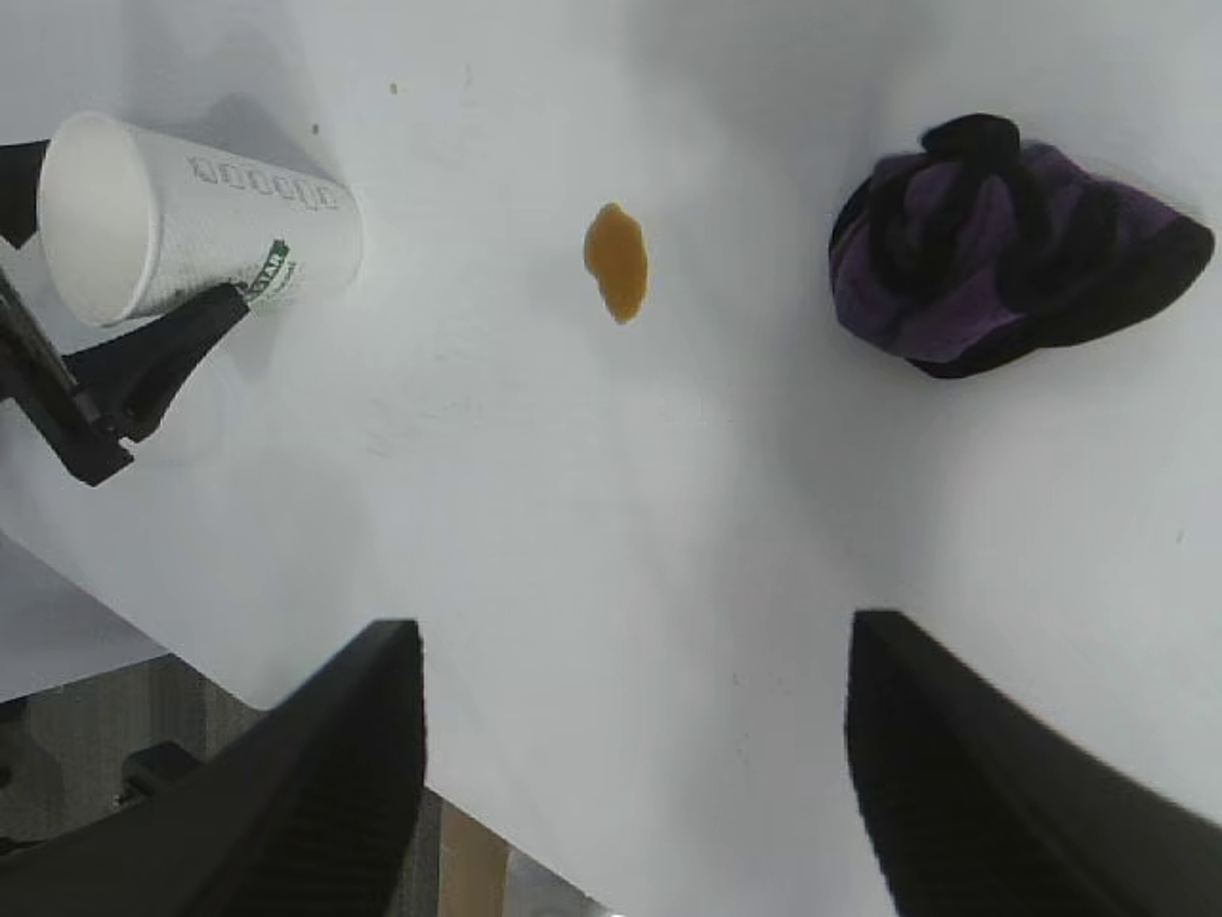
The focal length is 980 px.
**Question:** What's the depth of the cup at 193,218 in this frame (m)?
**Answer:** The depth is 0.363 m.

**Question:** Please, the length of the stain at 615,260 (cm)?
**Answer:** Roughly 4.5 cm at its longest.

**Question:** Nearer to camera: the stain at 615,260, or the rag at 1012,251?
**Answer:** The rag sits closer.

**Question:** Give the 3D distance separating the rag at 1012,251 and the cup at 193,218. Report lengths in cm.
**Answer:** It's about 28.2 cm.

